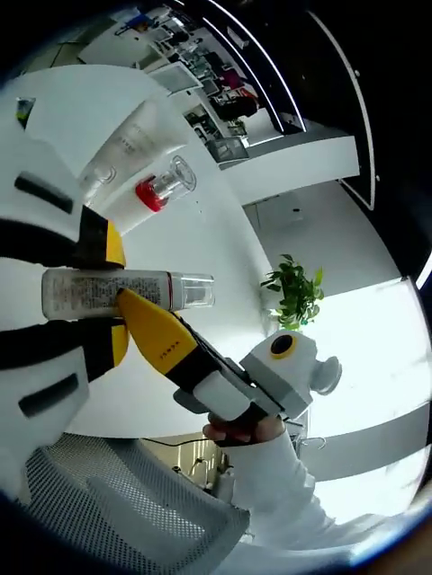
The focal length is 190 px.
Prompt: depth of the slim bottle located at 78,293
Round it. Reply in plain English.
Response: The depth is 8 cm.

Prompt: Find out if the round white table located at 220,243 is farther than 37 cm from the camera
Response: Yep.

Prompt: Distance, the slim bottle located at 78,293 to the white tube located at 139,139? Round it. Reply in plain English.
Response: roughly 14 cm

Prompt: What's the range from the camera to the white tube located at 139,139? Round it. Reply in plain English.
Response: The white tube located at 139,139 sits about 11 cm away.

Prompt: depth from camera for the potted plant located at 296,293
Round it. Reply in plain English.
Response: It's 88 cm away.

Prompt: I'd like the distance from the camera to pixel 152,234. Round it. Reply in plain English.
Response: Around 34 cm.

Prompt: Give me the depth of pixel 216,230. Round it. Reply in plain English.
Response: It's 64 cm away.

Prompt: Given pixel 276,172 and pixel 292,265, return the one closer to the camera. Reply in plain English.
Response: The closer one is pixel 292,265.

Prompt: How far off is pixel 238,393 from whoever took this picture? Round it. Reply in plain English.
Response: It's roughly 10 cm from the lens.

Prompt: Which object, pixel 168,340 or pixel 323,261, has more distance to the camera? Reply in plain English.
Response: My answer is pixel 323,261.

